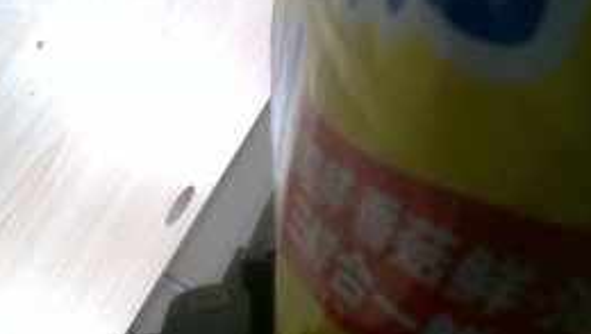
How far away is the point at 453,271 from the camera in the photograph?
0.053 metres

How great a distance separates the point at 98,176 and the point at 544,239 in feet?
1.221

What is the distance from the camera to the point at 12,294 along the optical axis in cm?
36.4

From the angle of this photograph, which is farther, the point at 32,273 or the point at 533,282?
the point at 32,273

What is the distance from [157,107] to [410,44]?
1.219ft

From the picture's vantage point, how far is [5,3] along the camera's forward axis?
0.217 meters

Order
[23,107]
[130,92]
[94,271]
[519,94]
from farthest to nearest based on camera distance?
1. [94,271]
2. [130,92]
3. [23,107]
4. [519,94]

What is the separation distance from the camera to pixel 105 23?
0.932ft

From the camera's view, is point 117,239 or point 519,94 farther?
point 117,239

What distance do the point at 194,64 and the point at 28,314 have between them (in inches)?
9.25

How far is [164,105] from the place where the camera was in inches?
16.23

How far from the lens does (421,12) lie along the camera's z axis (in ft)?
0.165

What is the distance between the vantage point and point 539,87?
46mm

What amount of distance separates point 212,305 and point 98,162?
31.2 centimetres

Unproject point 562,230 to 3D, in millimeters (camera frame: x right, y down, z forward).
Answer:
(27, 6, 48)

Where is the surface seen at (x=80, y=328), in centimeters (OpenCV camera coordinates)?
(-22.2, 16.9, 53.5)

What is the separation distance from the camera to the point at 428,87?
0.167 ft

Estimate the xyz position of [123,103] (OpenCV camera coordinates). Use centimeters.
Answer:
(-11.4, -4.3, 35.0)

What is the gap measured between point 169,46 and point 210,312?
31.0 centimetres

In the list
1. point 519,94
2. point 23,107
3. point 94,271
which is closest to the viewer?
point 519,94

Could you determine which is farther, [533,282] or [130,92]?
[130,92]

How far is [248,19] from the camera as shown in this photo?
0.470 m
